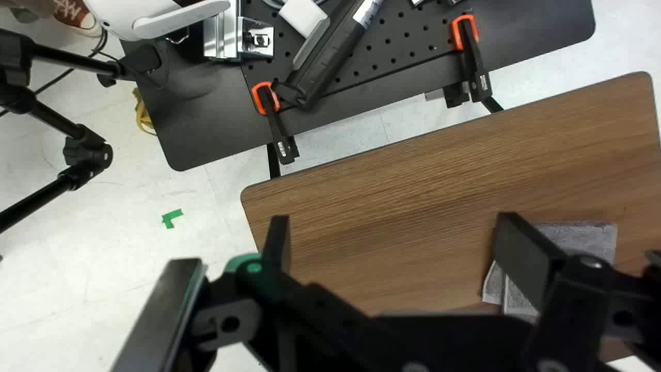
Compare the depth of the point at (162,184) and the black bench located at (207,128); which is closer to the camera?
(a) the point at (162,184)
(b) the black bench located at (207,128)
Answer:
(b) the black bench located at (207,128)
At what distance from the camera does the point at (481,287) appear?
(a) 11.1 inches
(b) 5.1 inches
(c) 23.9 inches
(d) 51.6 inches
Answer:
(c) 23.9 inches
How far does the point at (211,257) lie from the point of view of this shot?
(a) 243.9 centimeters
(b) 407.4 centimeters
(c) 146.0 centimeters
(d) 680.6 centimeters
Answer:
(c) 146.0 centimeters
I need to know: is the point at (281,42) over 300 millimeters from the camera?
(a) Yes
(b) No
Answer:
(a) Yes
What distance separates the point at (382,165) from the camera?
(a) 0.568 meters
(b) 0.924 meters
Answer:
(a) 0.568 meters
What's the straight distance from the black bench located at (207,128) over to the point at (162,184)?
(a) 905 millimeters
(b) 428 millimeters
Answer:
(a) 905 millimeters
